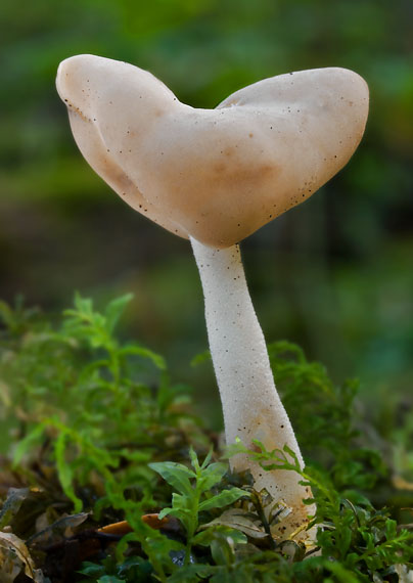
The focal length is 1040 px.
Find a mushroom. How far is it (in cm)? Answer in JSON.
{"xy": [221, 207], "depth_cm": 12.5}
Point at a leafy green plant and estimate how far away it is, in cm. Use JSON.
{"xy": [197, 497], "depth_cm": 13.0}
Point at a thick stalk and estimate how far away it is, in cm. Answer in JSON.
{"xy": [246, 377], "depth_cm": 14.2}
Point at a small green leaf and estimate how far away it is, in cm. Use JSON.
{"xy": [223, 499], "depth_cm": 13.0}
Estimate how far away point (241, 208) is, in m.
0.13
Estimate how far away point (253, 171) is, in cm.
12.4
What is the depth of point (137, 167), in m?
0.13
